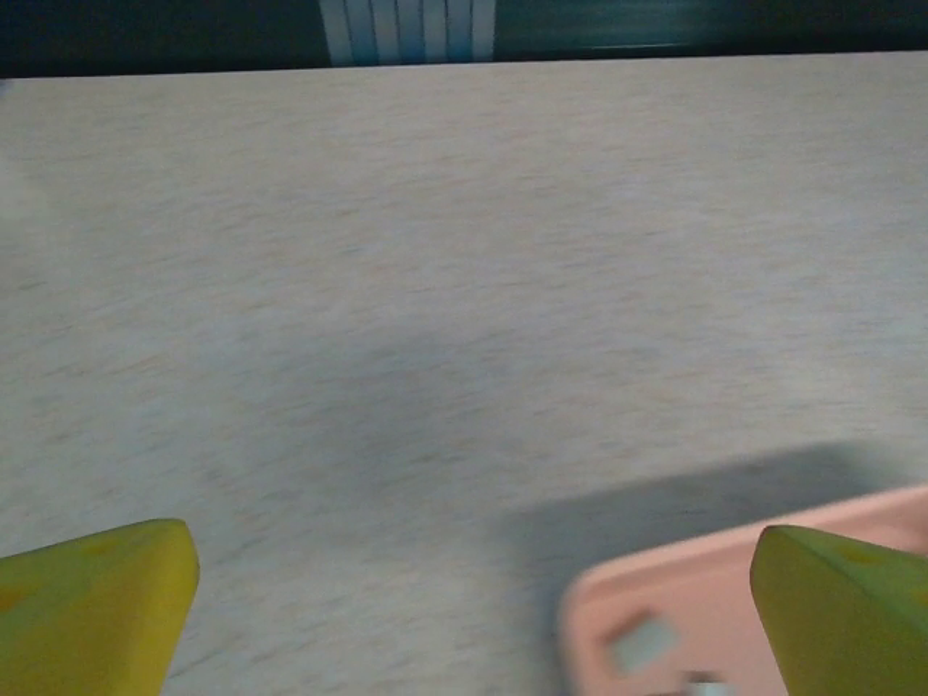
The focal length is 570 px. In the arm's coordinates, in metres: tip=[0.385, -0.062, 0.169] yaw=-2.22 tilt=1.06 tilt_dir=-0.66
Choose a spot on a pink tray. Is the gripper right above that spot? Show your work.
Pink tray: at (688, 586)
Spot straight below the gripper: (461, 652)
Gap right in the picture ≈ 0.094 m
Gap up in the picture ≈ 0.025 m
Picture right, in the arm's axes = (cos(yaw), sin(yaw)) = (cos(-2.22), sin(-2.22)) = (-0.605, -0.797)
Picture up, in the arm's axes = (-sin(yaw), cos(yaw)) = (0.797, -0.605)
Move = gap right × picture right + gap up × picture up = 0.094 × (-0.605, -0.797) + 0.025 × (0.797, -0.605) = (-0.037, -0.090) m
Target = tip + move = (0.385, -0.062) + (-0.037, -0.090) = (0.348, -0.152) m
Distance to move = √((-0.037)² + (-0.090)²) = 0.097 m
Lined up (within 0.02 m)? 0.097 ≥ 0.02, so no
